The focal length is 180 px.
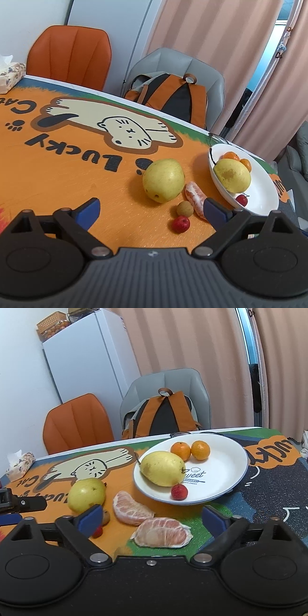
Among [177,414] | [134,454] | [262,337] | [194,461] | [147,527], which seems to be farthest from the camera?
[262,337]

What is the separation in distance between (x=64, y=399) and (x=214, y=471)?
1.23 m

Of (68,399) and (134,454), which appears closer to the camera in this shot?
(134,454)

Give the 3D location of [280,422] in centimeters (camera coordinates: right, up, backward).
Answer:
(121.2, 37.9, -134.5)

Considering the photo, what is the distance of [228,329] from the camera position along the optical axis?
1036 millimetres

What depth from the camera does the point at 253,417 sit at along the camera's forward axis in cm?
141.4

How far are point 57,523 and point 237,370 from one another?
158.2cm

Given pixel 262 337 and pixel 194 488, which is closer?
pixel 194 488

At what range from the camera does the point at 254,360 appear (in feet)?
4.00

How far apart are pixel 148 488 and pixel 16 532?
0.790 feet

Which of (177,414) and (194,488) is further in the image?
(177,414)

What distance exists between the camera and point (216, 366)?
124.5 cm

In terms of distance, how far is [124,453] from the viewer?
19.03 inches

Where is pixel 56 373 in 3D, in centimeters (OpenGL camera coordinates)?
(-70.8, 65.1, -103.1)

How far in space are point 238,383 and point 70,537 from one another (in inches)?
62.77

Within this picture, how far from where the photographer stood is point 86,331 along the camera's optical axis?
85.0 cm

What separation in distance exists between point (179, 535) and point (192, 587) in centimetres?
18.0

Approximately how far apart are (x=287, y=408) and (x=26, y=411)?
6.867ft

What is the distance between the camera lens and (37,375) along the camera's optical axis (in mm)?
942

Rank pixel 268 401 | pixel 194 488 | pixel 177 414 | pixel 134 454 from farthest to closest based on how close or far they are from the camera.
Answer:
pixel 268 401 > pixel 177 414 > pixel 134 454 > pixel 194 488

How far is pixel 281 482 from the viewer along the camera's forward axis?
24.7cm

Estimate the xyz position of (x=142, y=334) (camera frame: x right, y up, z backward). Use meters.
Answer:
(-0.093, 1.088, -1.213)

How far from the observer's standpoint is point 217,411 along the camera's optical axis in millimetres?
1455
